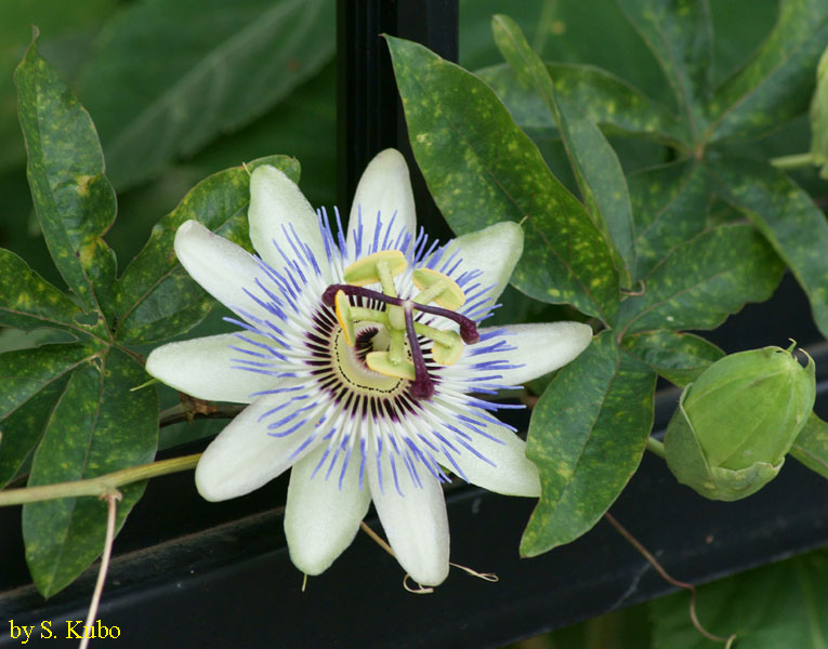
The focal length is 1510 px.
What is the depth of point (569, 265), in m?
0.298
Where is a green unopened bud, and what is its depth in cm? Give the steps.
Position in the image: (739, 422)
Opposite edges: (685, 484), (809, 357)
Size in pixels = √((809 - 685)² + (484 - 357)²) = 177 px
Physical size ≈ 3.2 cm
Distance from the camera = focal length · physical size / size in pixels = 1510 · 3.2 / 177 = 27.3 cm
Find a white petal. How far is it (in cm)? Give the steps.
Position in the image: (412, 520)
Opposite edges: (385, 452), (438, 583)
Size in pixels = √((438 - 385)² + (583 - 452)²) = 141 px
Physical size ≈ 2.5 cm
Distance from the camera = focal length · physical size / size in pixels = 1510 · 2.5 / 141 = 26.8 cm
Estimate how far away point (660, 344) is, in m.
0.310
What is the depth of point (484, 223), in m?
0.292
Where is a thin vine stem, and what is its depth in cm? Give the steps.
Position in the image: (670, 581)
Opposite edges: (607, 512), (730, 648)
Size in pixels = √((730 - 607)² + (648 - 512)²) = 183 px
Physical size ≈ 3.9 cm
Distance from the camera = focal length · physical size / size in pixels = 1510 · 3.9 / 183 = 32.2 cm
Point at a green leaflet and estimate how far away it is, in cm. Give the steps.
Position in the image: (66, 181)
Opposite edges: (36, 31), (103, 326)
Size in pixels = √((103 - 36)² + (326 - 31)²) = 303 px
Physical size ≈ 5.6 cm
Distance from the camera = focal length · physical size / size in pixels = 1510 · 5.6 / 303 = 27.9 cm
